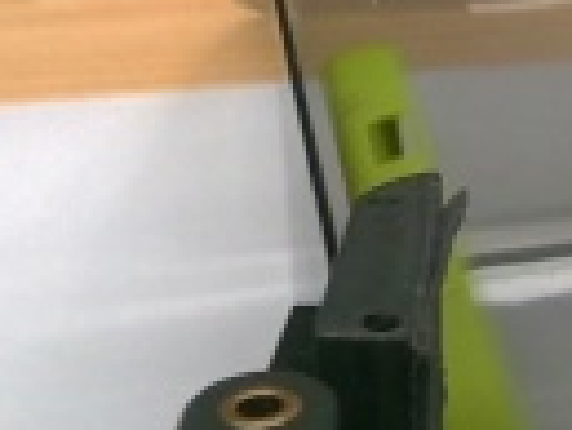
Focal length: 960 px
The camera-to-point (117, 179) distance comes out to 26.8 cm.
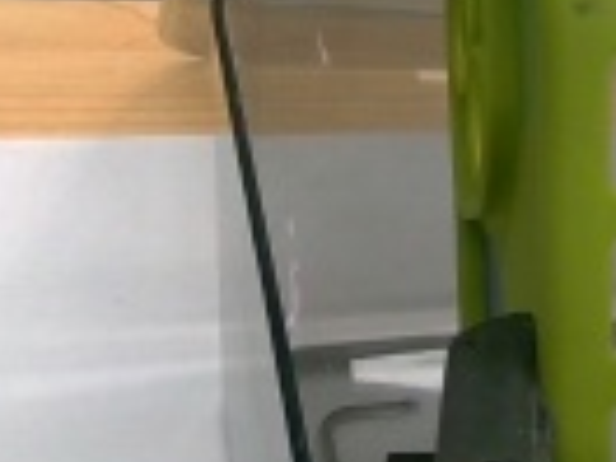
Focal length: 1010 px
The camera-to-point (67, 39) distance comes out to 34.2 cm.
